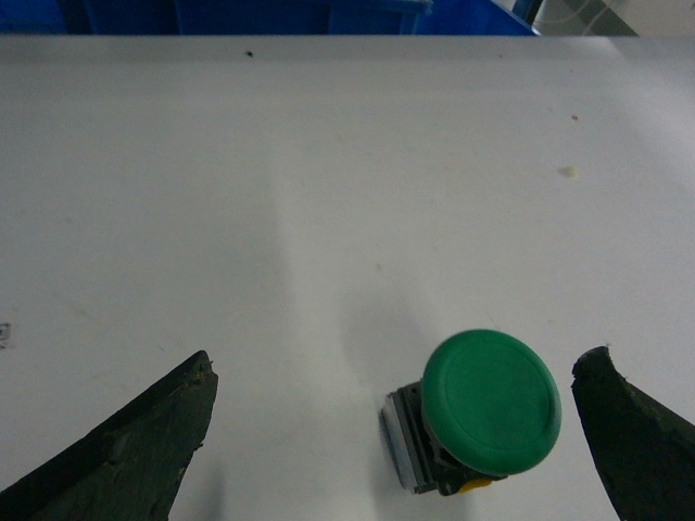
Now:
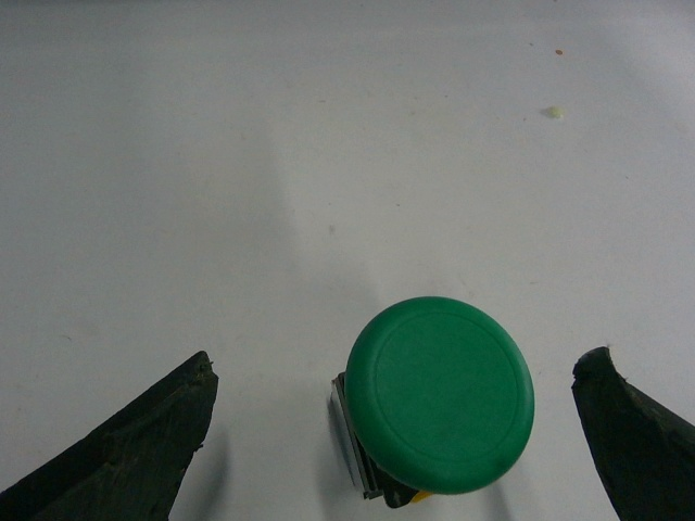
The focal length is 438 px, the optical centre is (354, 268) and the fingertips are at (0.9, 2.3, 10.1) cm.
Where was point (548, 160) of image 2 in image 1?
[565, 213]
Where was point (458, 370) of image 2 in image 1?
[504, 384]
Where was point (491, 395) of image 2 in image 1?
[529, 403]
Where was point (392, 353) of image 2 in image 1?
[457, 369]
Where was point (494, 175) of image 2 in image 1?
[518, 225]
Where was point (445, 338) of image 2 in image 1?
[494, 361]
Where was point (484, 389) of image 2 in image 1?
[524, 398]
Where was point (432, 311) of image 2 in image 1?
[486, 340]
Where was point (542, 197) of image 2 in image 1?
[560, 245]
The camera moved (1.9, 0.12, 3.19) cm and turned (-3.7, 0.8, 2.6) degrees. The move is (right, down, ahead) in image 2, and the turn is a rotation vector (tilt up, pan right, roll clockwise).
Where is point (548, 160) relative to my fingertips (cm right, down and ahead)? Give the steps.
Same point in image 1: (565, 213)
Lens distortion: small
Corrected for the turn = (565, 213) rotated by (3.7, -0.8, -2.6) degrees = (556, 175)
Disparity in y = 175 - 160 = 15 px
Pixels from centre = 175 - 268 = -93 px
Depth = (focal length · move down - pixels from centre · move ahead) / disparity = (438 · 0.12 - (-93) · 3.19) / 15 = (52.56 - (-296.67)) / 15 = 349.23 / 15 = 23.3 cm
Right of the camera = (x - centre x) · depth / focal length = (548 - 354) · 23.3 / 438 = 10.3 cm
Down from the camera = (y - centre y) · depth / focal length = (160 - 268) · 23.3 / 438 = -5.7 cm
Offset = (right, down, depth) - fingertips = (10.3, -5.7, 23.3) - (0.9, 2.3, 10.1) = (9.4, -8.0, 13.2) cm
Would the fingertips close on that exact spot? no
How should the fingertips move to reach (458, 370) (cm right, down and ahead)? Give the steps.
Same point in image 1: (504, 384)
Lens distortion: small
Corrected for the turn = (504, 384) rotated by (3.7, -0.8, -2.6) degrees = (499, 347)
Disparity in x = 499 - 458 = 41 px
Pixels from centre = 499 - 354 = 145 px
Depth = (focal length · move right - pixels from centre · move ahead) / disparity = (438 · 1.9 - 145 · 3.19) / 41 = (832.2 - 462.55) / 41 = 369.65 / 41 = 9.0 cm
Right of the camera = (x - centre x) · depth / focal length = (458 - 354) · 9.0 / 438 = 2.1 cm
Down from the camera = (y - centre y) · depth / focal length = (370 - 268) · 9.0 / 438 = 2.1 cm
Offset = (right, down, depth) - fingertips = (2.1, 2.1, 9.0) - (0.9, 2.3, 10.1) = (1.2, -0.2, -1.1) cm
Would the fingertips close on that exact spot? yes
